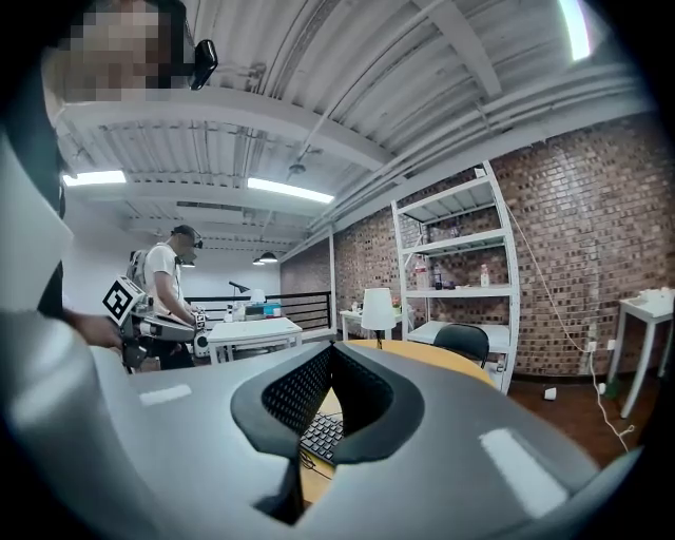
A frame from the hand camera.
Work out how much farther the spot at pixel (x=401, y=176) lies from the camera than the spot at pixel (x=259, y=330) does. Report lengths in centimetres. Answer in JSON. -> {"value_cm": 69}
Checking: how far is the spot at pixel (x=209, y=354) from my camera right now? Report lengths in centimetres. Answer in JSON. -> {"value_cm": 200}
Distance of the spot at pixel (x=460, y=268) from the lens? Report lengths in centimetres. Answer in JSON. -> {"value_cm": 154}
how far is the spot at pixel (x=401, y=176) from the spot at pixel (x=242, y=157) in real life
Report lengths in centimetres. Answer in JSON. -> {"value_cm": 233}
